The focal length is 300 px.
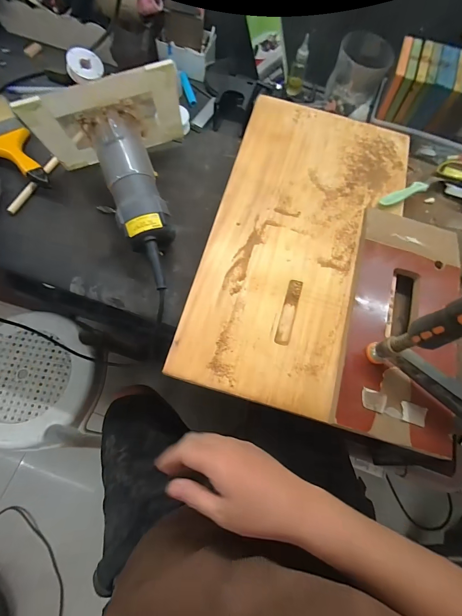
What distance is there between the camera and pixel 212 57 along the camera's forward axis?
2.034ft

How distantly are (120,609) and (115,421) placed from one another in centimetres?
40.6

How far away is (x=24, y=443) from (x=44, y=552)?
1.992 feet

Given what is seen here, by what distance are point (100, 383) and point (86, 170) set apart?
0.491 metres

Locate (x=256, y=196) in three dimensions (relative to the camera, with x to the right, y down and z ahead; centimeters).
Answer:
(4.0, -17.9, 47.4)

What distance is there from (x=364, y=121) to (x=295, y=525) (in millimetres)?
642

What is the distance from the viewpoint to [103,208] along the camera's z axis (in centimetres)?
48.2

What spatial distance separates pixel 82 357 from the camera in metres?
0.705

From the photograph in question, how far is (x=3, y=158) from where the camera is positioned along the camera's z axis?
1.636ft

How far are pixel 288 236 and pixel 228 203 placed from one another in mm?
107

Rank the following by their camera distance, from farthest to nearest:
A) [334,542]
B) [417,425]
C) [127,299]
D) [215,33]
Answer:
[215,33] → [127,299] → [417,425] → [334,542]

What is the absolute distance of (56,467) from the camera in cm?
106.2

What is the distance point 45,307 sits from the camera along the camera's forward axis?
795 mm

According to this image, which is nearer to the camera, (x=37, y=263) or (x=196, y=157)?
(x=37, y=263)

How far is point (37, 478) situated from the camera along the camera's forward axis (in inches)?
40.65

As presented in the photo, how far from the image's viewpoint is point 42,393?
0.679m

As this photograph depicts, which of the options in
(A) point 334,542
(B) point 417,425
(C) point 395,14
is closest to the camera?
(A) point 334,542

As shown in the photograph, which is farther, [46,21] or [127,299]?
[46,21]

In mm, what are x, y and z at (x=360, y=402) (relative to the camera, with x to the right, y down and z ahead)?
(163, 119, 371)

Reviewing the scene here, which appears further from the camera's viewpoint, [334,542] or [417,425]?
[417,425]

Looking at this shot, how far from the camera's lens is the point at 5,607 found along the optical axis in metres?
0.854

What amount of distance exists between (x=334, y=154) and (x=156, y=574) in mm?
635

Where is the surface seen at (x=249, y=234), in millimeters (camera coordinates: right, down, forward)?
(27, -112, 451)
